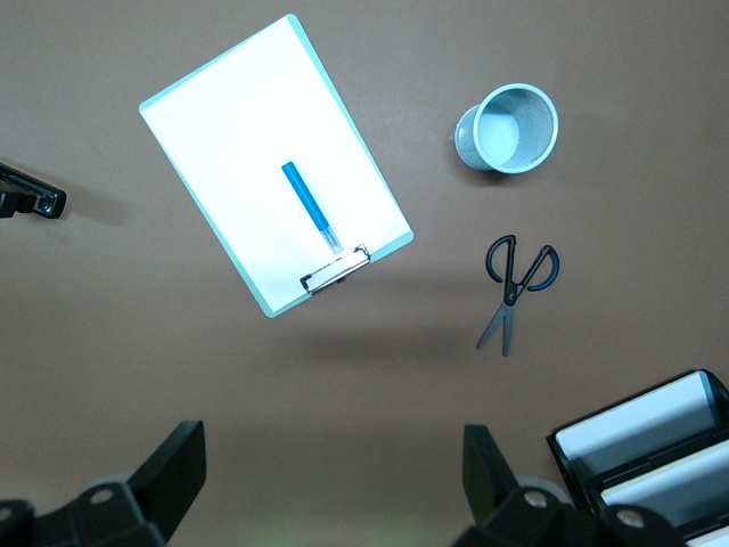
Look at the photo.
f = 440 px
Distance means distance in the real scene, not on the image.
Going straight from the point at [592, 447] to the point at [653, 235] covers 301 millimetres.
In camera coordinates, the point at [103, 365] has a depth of 596 millimetres.
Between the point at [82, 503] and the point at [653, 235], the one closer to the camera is the point at [82, 503].
